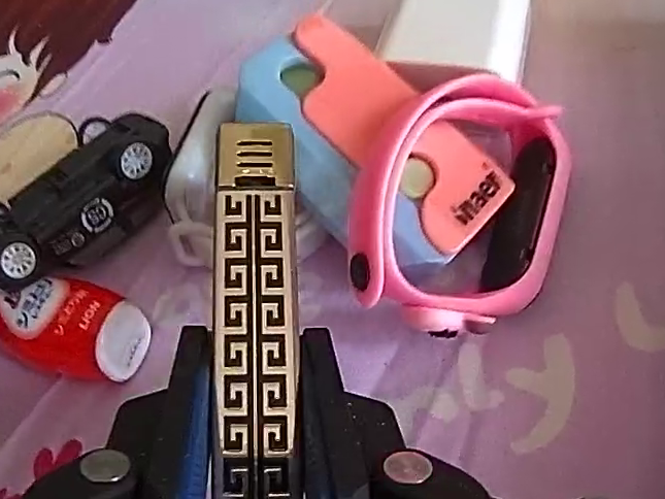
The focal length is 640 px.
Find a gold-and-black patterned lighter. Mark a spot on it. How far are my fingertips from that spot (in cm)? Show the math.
Where the fingertips would meet: pixel (251, 355), depth: about 12.9 cm
Gold-and-black patterned lighter: pixel (254, 329), depth: about 11.0 cm
Forward = object depth - fingertip depth = 11.0 - 12.9 = -1.9 cm
Right of the fingertips: about 0.0 cm
Down from the fingertips: about -1.0 cm
Distance = sqrt(forward^2 + right^2 + down^2) = sqrt((-1.9)^2 + 0.0^2 + (-1.0)^2) = 2.1 cm
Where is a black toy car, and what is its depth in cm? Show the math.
Location: (70, 198)
Opposite edges: (42, 173), (107, 252)
Apparent size = sqrt((107 - 42)^2 + (252 - 173)^2) = 102 px
Real size: about 3.1 cm
Distance from the camera = focal length * real size / apparent size = 640 * 3.1 / 102 = 19.5 cm
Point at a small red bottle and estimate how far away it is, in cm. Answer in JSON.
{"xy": [70, 324], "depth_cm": 16.0}
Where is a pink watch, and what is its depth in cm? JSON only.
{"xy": [538, 208], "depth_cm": 13.8}
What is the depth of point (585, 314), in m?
0.131
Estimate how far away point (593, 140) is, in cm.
15.6
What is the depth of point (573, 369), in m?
0.125
